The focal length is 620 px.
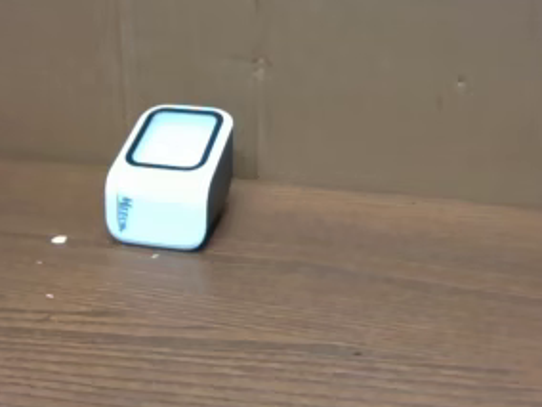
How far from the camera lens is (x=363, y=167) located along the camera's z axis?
2.088 feet

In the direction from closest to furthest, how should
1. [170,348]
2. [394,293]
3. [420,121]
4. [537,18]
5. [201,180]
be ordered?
[170,348] < [394,293] < [201,180] < [537,18] < [420,121]

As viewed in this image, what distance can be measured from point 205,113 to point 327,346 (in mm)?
259

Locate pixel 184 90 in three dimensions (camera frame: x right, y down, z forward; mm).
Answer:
(-91, -118, 647)

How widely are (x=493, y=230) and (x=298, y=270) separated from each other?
196 millimetres

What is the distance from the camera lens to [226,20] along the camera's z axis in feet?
1.995

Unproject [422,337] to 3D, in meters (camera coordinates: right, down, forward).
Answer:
(0.103, 0.091, 0.420)

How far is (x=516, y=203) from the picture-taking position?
616 millimetres

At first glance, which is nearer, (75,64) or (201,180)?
(201,180)

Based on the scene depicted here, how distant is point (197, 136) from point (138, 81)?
0.491 feet

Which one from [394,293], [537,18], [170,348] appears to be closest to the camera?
[170,348]

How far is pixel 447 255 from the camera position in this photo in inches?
20.60

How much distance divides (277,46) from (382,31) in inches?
4.01

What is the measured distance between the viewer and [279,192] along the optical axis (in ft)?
2.103

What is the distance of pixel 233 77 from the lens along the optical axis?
62.9 centimetres

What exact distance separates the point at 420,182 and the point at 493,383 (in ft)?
0.930

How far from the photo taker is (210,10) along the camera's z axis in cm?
60.8

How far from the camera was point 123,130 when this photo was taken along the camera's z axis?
68.2 centimetres

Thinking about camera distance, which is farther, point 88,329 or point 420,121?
point 420,121

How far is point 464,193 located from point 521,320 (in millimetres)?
206

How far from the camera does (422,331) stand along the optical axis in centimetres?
42.7

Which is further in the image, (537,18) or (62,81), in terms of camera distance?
(62,81)

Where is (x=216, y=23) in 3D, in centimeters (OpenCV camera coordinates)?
(-5.4, -17.7, 61.2)
